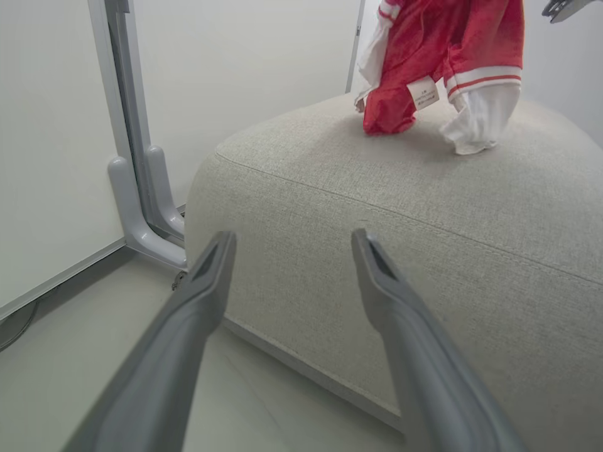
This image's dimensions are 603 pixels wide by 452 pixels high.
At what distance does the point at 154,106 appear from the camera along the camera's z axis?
574 millimetres

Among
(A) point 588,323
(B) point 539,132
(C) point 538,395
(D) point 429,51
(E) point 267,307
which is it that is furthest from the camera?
(B) point 539,132

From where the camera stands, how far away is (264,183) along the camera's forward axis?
32.6 centimetres

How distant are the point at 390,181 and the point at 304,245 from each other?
0.341ft

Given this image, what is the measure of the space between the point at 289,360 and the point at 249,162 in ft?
0.881

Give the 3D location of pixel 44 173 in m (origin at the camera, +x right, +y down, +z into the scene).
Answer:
(-0.381, -0.078, 0.444)

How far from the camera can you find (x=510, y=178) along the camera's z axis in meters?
0.294

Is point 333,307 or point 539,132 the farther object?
point 539,132

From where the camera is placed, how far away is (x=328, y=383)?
40.3 cm

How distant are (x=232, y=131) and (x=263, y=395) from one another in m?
0.619

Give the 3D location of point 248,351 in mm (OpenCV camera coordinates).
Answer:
(-88, 212, 521)

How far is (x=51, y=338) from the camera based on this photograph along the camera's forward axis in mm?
503

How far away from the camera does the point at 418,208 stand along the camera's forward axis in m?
0.272

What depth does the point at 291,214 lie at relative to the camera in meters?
0.309

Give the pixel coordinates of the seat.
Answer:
(465, 206)

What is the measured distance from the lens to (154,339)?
0.067 meters

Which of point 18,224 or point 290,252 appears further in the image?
point 18,224

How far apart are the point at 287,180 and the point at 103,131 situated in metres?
0.382
